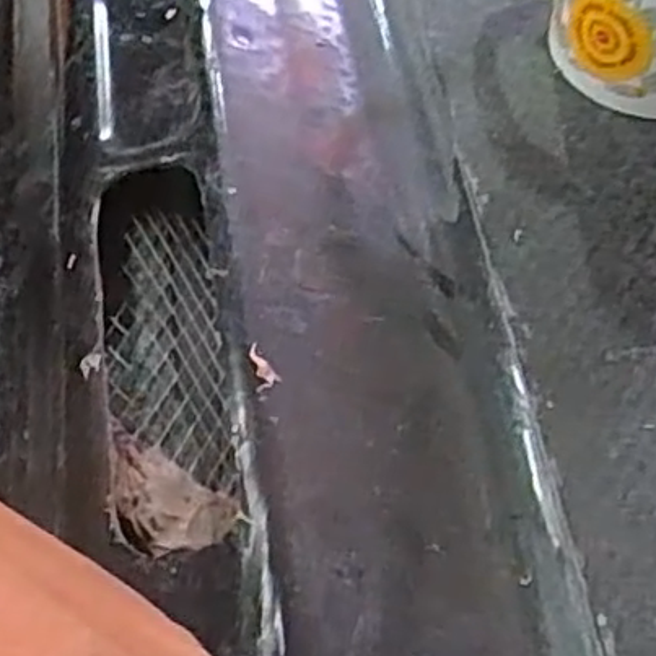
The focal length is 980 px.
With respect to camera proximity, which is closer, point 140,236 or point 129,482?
point 129,482

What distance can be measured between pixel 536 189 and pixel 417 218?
0.051 metres

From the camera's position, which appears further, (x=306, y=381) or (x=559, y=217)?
(x=559, y=217)

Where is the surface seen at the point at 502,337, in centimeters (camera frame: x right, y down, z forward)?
(5.7, 0.3, 32.3)

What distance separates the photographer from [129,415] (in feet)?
0.983

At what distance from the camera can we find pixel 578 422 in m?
0.310

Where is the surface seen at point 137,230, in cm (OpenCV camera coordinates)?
(-6.6, -3.4, 33.3)

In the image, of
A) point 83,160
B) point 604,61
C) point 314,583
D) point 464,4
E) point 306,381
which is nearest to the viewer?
point 314,583

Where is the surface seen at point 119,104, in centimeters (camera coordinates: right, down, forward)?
(-7.2, -7.7, 33.0)

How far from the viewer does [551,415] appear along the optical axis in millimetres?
312

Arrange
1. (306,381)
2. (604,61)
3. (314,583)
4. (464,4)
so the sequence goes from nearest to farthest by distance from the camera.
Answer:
(314,583), (306,381), (604,61), (464,4)

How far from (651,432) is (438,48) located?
0.574 ft

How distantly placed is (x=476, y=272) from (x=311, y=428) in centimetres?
10.2

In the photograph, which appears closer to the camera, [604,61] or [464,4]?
[604,61]

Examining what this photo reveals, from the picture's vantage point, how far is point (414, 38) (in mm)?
392

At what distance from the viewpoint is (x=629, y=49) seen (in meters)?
0.350

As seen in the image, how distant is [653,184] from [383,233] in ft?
0.358

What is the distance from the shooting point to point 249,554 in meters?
0.244

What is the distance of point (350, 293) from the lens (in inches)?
11.70

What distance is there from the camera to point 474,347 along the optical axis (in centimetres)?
31.7

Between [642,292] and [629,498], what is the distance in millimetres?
75

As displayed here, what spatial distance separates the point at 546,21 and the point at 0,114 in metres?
0.227

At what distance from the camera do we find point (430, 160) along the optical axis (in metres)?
0.355
